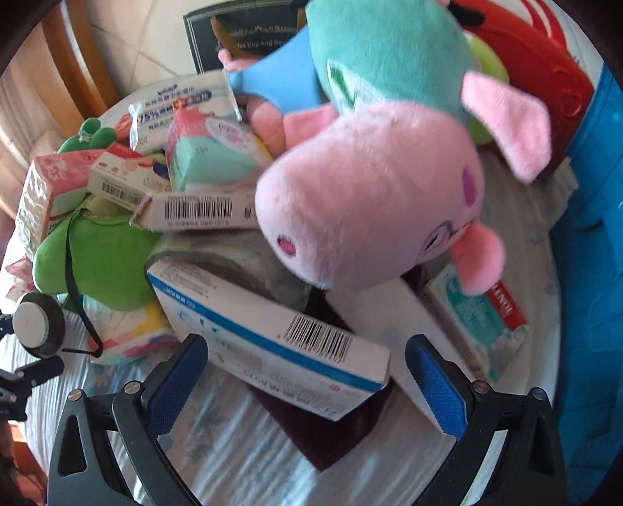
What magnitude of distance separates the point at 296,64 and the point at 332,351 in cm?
18.8

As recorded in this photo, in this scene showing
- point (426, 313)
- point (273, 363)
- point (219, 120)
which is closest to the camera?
point (273, 363)

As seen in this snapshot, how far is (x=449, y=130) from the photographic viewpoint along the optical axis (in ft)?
0.20

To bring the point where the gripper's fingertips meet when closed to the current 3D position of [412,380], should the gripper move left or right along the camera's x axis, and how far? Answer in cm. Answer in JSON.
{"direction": "right", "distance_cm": 5.9}

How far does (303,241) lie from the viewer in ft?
0.21

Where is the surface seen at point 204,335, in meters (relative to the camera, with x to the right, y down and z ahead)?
(-0.053, 0.036, 0.112)

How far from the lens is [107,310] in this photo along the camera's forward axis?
123mm

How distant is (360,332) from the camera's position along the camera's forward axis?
12.2 cm

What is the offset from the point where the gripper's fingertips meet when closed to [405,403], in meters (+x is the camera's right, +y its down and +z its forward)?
(0.067, 0.059, 0.008)

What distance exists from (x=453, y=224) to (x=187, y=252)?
4.46 inches

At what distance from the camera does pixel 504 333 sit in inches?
5.44

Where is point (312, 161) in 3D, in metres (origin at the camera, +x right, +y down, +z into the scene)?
(0.002, -0.029, 0.063)

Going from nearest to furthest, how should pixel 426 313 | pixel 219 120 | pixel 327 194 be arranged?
pixel 327 194, pixel 426 313, pixel 219 120

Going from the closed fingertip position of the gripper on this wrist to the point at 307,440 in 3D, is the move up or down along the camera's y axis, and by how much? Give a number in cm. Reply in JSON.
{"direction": "down", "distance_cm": 7.4}

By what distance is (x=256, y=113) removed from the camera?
163 mm

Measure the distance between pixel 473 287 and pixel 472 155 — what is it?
0.197ft

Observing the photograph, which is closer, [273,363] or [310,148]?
[310,148]

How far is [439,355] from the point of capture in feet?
0.27

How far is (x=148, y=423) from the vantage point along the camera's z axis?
50 mm

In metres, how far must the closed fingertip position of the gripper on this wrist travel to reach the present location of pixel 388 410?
0.08

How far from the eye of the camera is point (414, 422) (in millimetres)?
131

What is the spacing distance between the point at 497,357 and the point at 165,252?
0.23 m

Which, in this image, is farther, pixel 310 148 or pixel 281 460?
pixel 281 460

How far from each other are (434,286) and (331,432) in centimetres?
11.8

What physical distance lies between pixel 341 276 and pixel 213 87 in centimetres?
20.5

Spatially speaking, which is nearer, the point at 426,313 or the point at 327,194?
the point at 327,194

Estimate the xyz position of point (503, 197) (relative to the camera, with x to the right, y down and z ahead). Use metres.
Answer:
(0.233, -0.081, 0.206)
